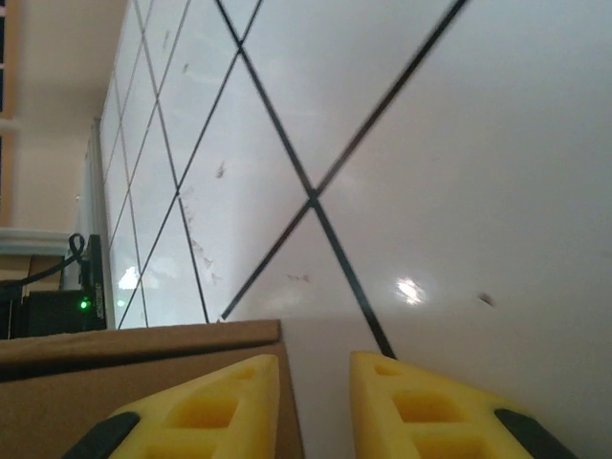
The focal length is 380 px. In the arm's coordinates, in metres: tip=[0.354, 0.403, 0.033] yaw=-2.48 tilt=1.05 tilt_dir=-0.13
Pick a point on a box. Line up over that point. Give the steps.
Box: at (62, 382)
Going straight down, the gripper lands at: (367, 364)
Offset right in the image: about -0.038 m
Offset up in the image: about -0.001 m
Image right, in the arm's axes = (cos(yaw), sin(yaw)) = (cos(-2.48), sin(-2.48)) = (-0.789, -0.614)
Image up, in the arm's axes = (-sin(yaw), cos(yaw)) = (0.614, -0.789)
Move = offset right * image right + offset up * image up = -0.038 * (-0.789, -0.614) + (-0.001) * (0.614, -0.789) = (0.029, 0.024) m
Target = tip + move = (0.354, 0.403) + (0.029, 0.024) = (0.383, 0.427) m
Length of the move = sqrt(0.029^2 + 0.024^2) = 0.038 m
Lined up before moving (within 0.02 m)? 0.038 >= 0.02, so no
